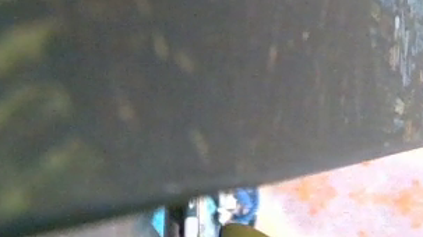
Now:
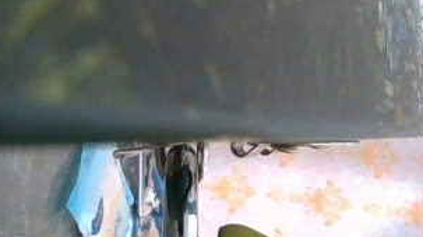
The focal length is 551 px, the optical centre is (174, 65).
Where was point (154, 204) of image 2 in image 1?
[234, 208]
